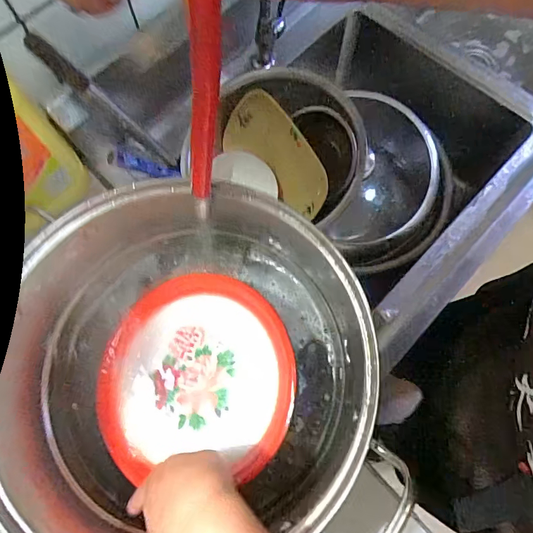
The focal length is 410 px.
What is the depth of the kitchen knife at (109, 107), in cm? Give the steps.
Opposite edges: (24, 35), (171, 166)
Physical size across the view ≈ 27.3 cm
Apparent size = √((171 - 24)² + (166 - 35)²) = 197 px
Depth = focal length · physical size / apparent size = 410 · 27.3 / 197 = 56.8 cm
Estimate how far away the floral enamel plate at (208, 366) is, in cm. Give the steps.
Opposite edges: (236, 279), (238, 484)
Physical size across the view ≈ 23.6 cm
Apparent size = √((238 - 236)² + (484 - 279)²) = 205 px
Depth = focal length · physical size / apparent size = 410 · 23.6 / 205 = 47.2 cm
